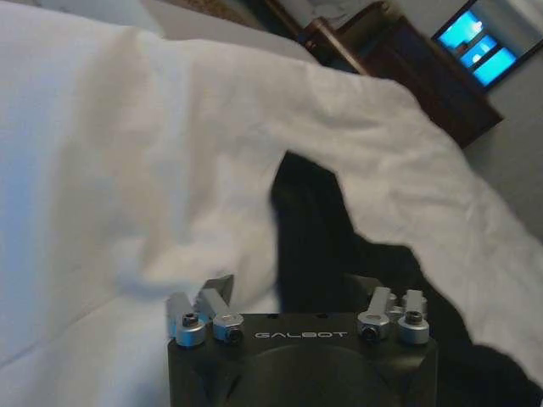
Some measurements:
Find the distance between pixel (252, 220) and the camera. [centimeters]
Approximately 27.9 cm
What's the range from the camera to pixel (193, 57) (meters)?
Approximately 0.298 m
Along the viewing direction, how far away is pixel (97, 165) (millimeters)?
Approximately 196 mm
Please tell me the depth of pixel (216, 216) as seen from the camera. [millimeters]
Approximately 253 mm
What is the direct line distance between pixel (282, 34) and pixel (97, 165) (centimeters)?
Approximately 342.2 cm
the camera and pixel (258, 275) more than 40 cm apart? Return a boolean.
False
